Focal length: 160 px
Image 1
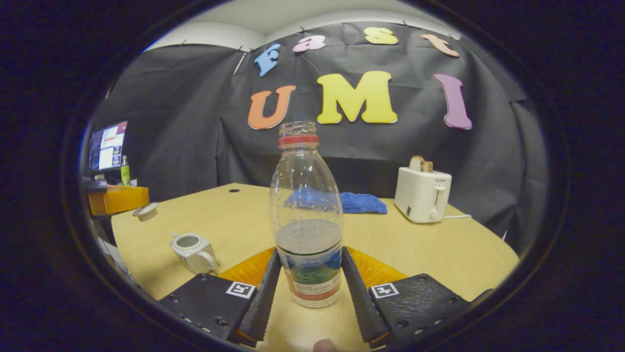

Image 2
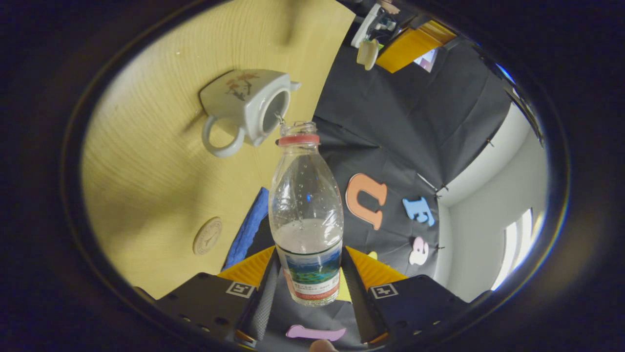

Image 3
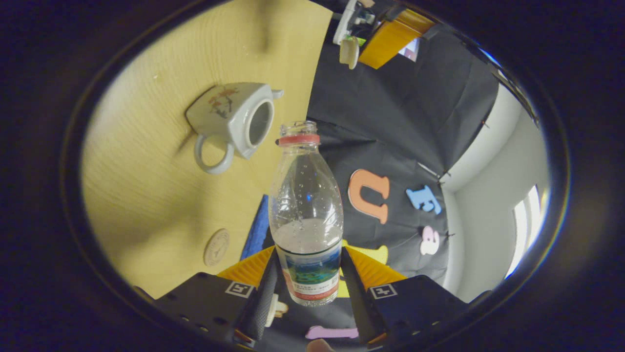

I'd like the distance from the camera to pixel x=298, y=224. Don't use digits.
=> one hundred millimetres
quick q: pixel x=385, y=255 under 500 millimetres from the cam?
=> no
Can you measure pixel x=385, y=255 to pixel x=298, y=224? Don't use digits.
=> eight hundred three millimetres
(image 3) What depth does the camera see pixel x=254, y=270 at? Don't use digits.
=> eighty-seven millimetres
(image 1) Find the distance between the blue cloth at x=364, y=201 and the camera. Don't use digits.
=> five hundred thirty-five millimetres
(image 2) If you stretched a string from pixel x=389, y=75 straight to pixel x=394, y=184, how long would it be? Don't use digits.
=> nine hundred thirty-one millimetres
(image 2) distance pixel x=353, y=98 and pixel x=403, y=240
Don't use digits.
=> one thousand sixty-six millimetres
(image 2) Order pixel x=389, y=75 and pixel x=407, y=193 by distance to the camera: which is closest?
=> pixel x=389, y=75
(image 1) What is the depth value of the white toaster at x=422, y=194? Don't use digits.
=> three hundred forty-three millimetres
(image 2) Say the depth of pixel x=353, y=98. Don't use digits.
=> eight hundred fifteen millimetres
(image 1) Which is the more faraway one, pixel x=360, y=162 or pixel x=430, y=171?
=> pixel x=360, y=162
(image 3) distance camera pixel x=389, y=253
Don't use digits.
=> six hundred eighty-one millimetres
